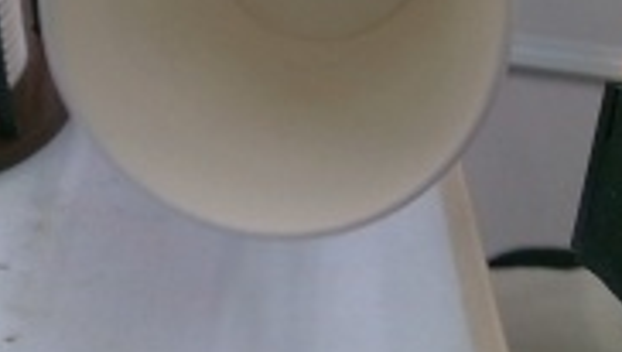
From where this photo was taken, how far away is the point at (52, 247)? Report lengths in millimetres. The depth is 250 millimetres.
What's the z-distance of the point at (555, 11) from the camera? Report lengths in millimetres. Close to 1431 millimetres.
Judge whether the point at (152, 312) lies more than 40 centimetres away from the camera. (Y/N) N
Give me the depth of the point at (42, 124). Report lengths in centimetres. Maybe 27.5 centimetres.
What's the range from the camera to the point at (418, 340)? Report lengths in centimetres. The depth is 25.2 centimetres.
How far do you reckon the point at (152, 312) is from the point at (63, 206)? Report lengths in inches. About 2.1 inches, straight-line.
